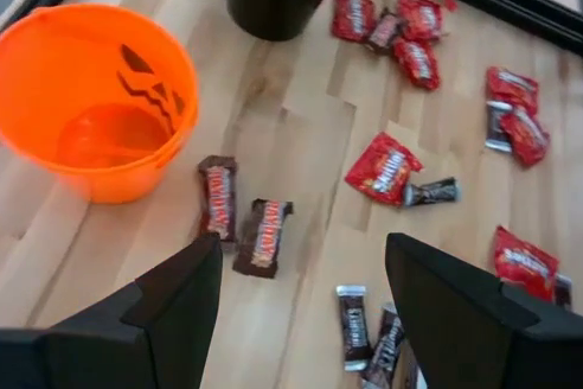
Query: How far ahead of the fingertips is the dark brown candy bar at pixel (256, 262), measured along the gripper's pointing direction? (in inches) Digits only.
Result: 8.4
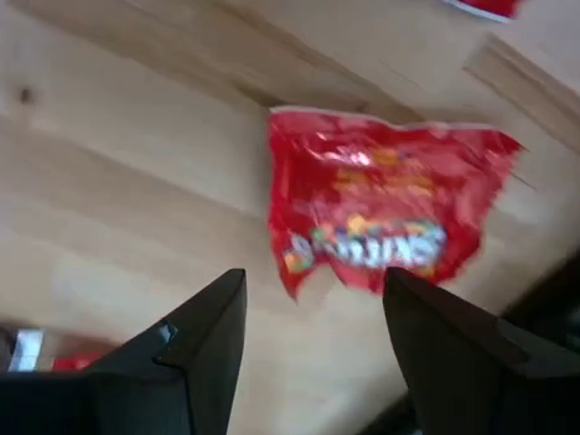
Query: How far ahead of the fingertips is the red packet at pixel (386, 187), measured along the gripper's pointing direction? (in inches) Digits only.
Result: 1.1
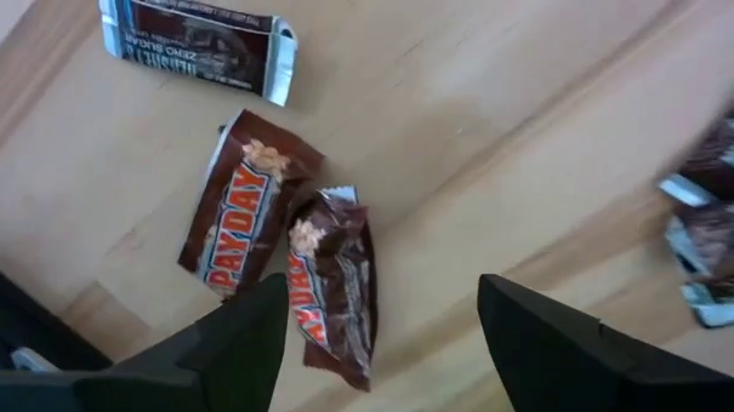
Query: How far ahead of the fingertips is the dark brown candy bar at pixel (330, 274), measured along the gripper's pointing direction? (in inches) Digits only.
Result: 2.2
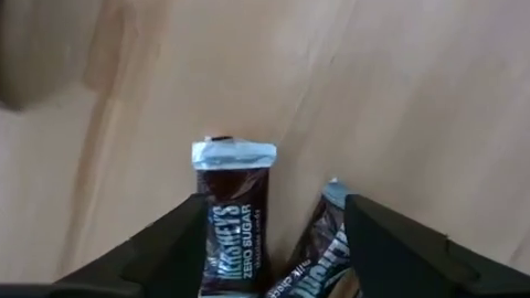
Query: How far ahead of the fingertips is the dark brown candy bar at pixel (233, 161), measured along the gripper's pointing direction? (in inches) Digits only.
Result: 0.8
